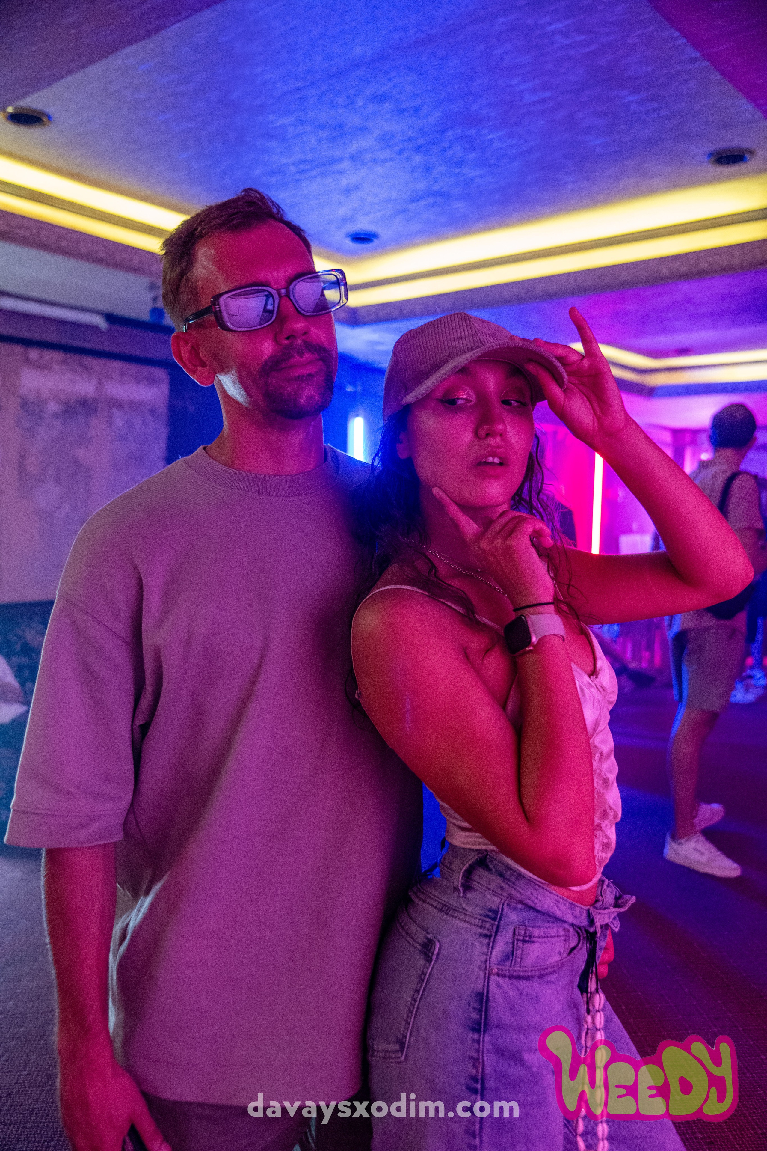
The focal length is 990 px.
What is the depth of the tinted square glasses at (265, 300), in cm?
108.5
